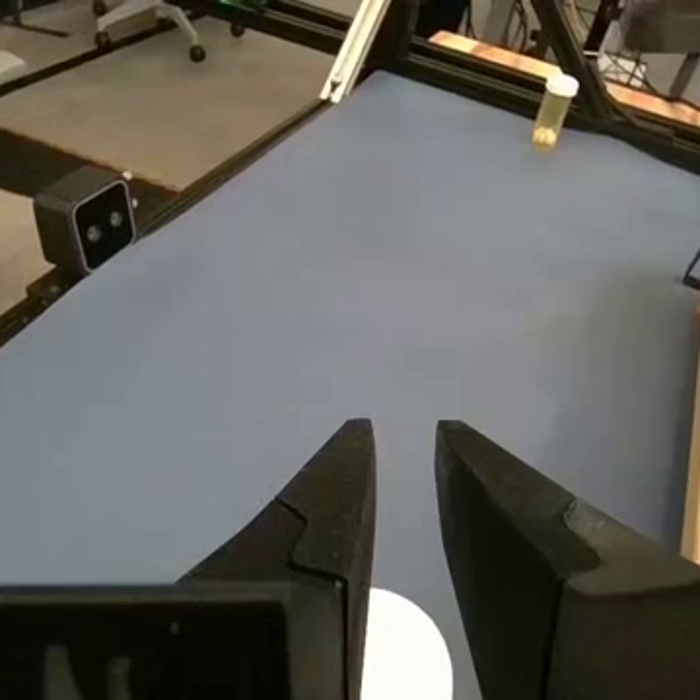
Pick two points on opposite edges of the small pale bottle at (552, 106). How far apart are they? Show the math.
Actual span ≈ 6.5 cm
Edge pixels: (536, 149), (565, 77)
Apparent span = sqrt((565 - 536)^2 + (149 - 77)^2) = 78 px
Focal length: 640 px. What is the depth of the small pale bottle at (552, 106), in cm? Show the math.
Depth = focal length * actual span / apparent span = 640 * 6.5 / 78 = 53.3 cm
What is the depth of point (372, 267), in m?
0.431
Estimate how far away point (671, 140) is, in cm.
60.2
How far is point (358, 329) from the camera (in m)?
0.387
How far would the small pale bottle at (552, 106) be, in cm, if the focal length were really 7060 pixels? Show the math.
Depth = focal length * actual span / apparent span = 7060 * 6.5 / 78 = 588.3 cm
